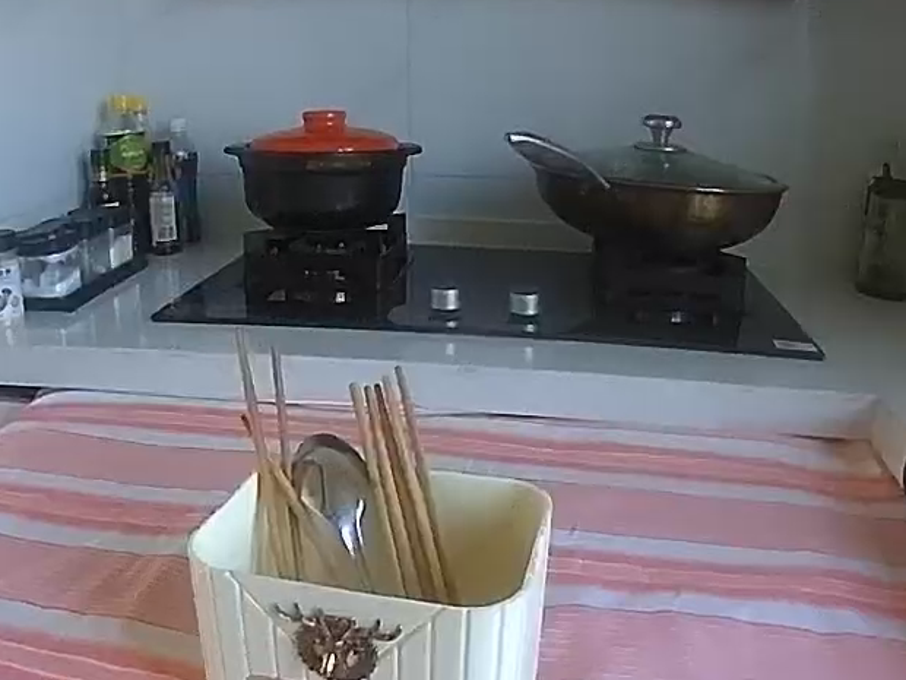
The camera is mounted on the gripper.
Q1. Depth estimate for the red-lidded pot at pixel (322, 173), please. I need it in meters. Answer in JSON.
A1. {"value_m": 1.050}

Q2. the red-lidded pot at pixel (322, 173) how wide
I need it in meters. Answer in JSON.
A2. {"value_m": 0.203}

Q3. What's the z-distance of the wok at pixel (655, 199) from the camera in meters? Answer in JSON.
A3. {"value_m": 0.930}

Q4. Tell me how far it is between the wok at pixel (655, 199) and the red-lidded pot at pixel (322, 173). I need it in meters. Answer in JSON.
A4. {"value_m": 0.396}

